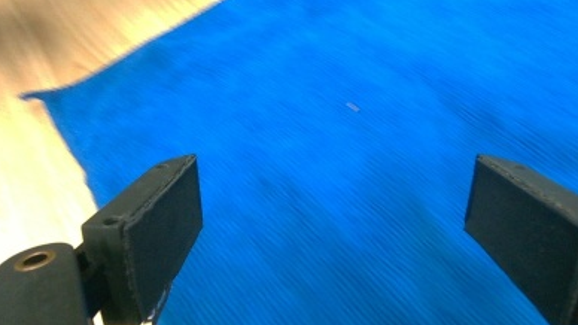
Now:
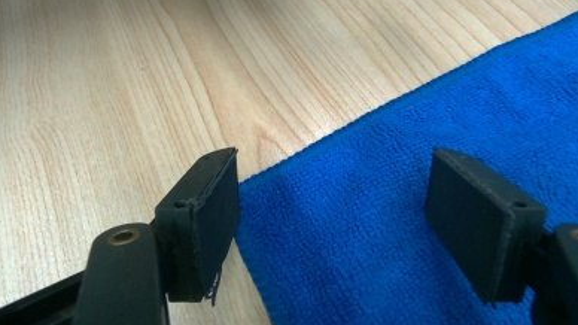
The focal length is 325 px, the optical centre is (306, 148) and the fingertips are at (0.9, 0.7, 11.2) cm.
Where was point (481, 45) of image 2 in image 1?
out of view
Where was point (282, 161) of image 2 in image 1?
[88, 77]
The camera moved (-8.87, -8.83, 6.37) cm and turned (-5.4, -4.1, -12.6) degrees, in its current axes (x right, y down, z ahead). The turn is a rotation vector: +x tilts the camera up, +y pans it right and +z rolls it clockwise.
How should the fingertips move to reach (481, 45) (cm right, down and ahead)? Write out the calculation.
In image 1: out of view, so can't triangulate
Depth by eye: about 13.9 cm
Right of the camera = (x - centre x) * depth / focal length = (481 - 306) * 13.9 / 325 = 7.5 cm
Down from the camera = (y - centre y) * depth / focal length = (45 - 148) * 13.9 / 325 = -4.4 cm
Offset = (right, down, depth) - fingertips = (7.5, -4.4, 13.9) - (0.9, 0.7, 11.2) = (6.6, -5.1, 2.7) cm
Between the fingers? no
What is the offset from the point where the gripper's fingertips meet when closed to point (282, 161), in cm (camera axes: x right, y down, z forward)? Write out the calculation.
In image 1: (88, 77)
Lens distortion: small
Without the rotation = (88, 77) rotated by (5.4, 4.1, 12.6) degrees = (137, 5)
Parallax in y = 5 - 161 = -156 px
Pixels from centre = 5 - 148 = -143 px
Depth = (focal length * move down - pixels from centre * move ahead) / parallax = (325 * (-8.83) - (-143) * 6.37) / (-156) = (-2869.75 - (-910.91)) / (-156) = -1958.84 / (-156) = 12.6 cm
Right of the camera = (x - centre x) * depth / focal length = (282 - 306) * 12.6 / 325 = -0.9 cm
Down from the camera = (y - centre y) * depth / focal length = (161 - 148) * 12.6 / 325 = 0.5 cm
Offset = (right, down, depth) - fingertips = (-0.9, 0.5, 12.6) - (0.9, 0.7, 11.2) = (-1.8, -0.2, 1.4) cm
Between the fingers? maybe
